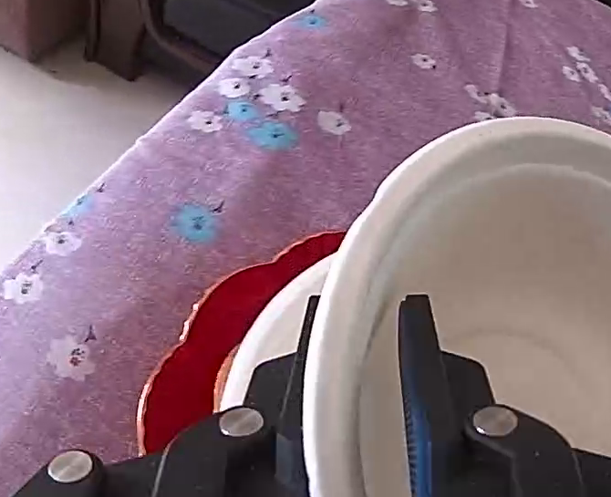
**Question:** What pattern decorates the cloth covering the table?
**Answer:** It has a pattern of white and blue flowers.

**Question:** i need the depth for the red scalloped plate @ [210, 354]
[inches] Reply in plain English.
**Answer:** The range from the camera to the red scalloped plate @ [210, 354] is 8.1 inches.

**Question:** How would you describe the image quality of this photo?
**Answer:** Well lit but slightly soft

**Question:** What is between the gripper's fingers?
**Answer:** The rim of a white bowl is between the gripper's fingers.

